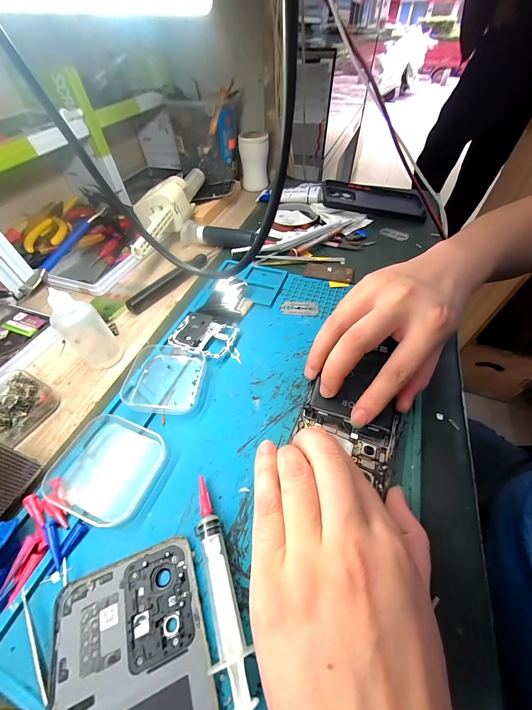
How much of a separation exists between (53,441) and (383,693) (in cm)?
25.2

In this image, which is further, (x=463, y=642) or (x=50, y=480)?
(x=50, y=480)

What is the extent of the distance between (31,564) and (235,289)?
268 millimetres

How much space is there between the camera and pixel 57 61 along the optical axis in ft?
1.014

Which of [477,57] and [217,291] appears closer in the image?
[217,291]

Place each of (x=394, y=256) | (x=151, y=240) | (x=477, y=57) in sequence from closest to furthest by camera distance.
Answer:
(x=151, y=240)
(x=394, y=256)
(x=477, y=57)

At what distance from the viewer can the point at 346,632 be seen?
9.8 cm

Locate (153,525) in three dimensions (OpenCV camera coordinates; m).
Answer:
(-0.074, 0.111, 0.173)

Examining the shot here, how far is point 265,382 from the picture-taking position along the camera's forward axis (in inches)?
9.45

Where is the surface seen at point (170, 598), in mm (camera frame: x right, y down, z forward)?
(-53, 136, 148)

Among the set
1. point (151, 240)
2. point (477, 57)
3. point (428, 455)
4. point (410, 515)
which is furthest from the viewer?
point (477, 57)

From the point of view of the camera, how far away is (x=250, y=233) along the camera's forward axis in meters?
0.361

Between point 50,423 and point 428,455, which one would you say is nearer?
point 428,455

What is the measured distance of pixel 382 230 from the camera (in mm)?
394

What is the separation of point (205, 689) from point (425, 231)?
19.91 inches

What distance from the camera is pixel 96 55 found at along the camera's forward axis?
35.5 cm

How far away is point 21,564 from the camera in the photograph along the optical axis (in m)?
0.156

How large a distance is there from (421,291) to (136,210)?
38.1 centimetres

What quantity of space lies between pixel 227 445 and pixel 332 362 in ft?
0.335

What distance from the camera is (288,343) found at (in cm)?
26.7

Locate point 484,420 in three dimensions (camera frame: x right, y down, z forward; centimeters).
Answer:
(85.1, 25.6, 103.1)

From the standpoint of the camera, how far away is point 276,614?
0.109 meters

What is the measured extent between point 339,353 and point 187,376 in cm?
13.5
